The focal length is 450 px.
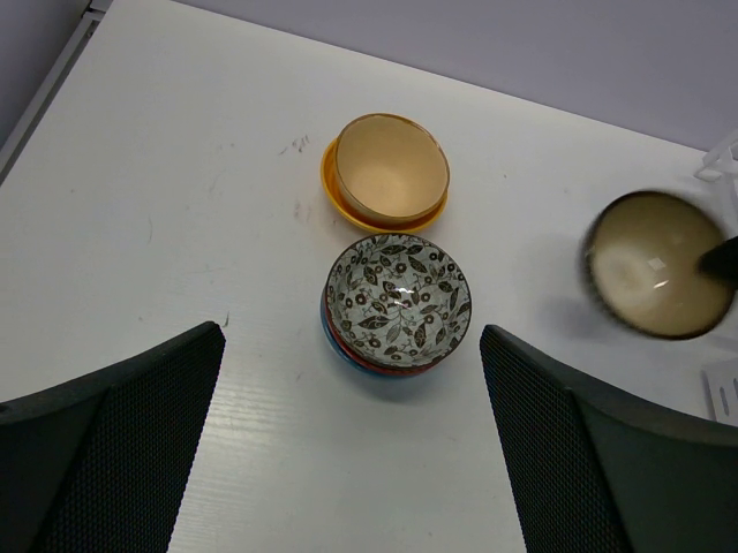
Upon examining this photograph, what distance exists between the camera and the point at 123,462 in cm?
9.1

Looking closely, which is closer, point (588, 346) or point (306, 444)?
point (306, 444)

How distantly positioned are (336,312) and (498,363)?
22.9 cm

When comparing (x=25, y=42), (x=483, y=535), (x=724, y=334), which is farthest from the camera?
(x=724, y=334)

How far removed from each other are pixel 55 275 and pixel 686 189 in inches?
28.87

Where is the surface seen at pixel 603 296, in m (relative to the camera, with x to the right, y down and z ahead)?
(0.174, 0.013, 0.329)

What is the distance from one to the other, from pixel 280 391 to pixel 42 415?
31.2 cm

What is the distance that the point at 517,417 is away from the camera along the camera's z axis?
11.4 centimetres

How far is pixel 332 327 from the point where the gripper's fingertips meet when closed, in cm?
18.8

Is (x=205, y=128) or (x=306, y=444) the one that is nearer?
(x=306, y=444)

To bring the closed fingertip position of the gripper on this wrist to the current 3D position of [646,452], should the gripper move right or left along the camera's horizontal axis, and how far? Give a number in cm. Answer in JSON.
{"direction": "right", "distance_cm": 4.4}

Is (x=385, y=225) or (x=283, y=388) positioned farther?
(x=385, y=225)

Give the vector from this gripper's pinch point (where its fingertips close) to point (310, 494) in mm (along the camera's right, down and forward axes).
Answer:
(-38, 150, 200)

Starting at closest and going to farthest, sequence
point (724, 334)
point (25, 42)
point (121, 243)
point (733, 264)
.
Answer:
point (733, 264), point (121, 243), point (25, 42), point (724, 334)

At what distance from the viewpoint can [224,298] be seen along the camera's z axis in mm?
399

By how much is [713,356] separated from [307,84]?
0.549m

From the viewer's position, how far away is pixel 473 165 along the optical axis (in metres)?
0.530

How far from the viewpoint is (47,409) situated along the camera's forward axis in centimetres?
7.6

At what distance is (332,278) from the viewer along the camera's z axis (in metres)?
0.352

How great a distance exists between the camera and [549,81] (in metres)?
0.573

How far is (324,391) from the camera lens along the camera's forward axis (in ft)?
1.261

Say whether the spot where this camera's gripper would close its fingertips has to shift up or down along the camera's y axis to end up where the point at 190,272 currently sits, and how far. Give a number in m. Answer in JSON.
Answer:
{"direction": "up", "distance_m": 0.024}

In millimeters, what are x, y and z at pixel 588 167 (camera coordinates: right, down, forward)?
(283, -143, 573)

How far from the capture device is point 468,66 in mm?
568

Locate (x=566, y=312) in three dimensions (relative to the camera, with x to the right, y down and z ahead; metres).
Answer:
(0.210, 0.035, 0.473)

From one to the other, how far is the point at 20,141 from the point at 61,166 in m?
0.059

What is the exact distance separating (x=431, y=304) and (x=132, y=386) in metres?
0.318
